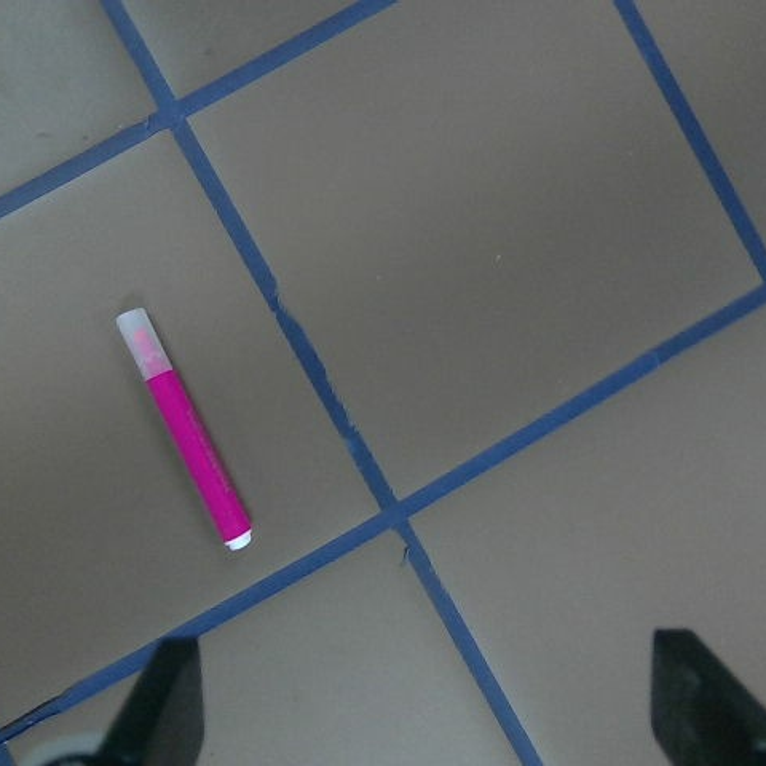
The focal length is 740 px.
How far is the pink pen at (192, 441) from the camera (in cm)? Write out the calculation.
Real size ≈ 13.3 cm
Opposite edges: (130, 312), (244, 547)
Size in the image = √((244 − 130)² + (547 − 312)²) = 261 px
Depth = focal length × real size / size in the image = 740 × 13.3 / 261 = 37.7 cm
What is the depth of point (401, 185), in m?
0.392
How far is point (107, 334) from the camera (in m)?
0.386
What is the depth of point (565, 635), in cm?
39.4
